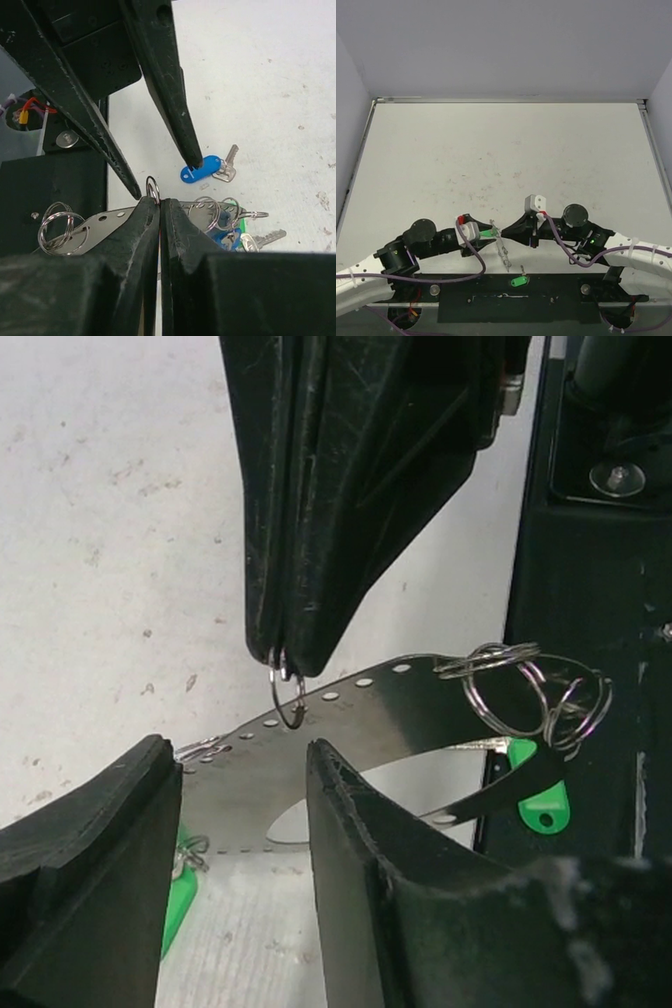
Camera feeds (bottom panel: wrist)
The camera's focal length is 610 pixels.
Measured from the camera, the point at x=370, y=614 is 35 centimetres away.
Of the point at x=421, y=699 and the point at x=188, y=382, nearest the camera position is the point at x=421, y=699.
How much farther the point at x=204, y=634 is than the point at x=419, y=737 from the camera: 18 centimetres.
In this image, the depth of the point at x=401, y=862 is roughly 8 centimetres.
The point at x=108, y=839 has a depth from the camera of 8 centimetres.
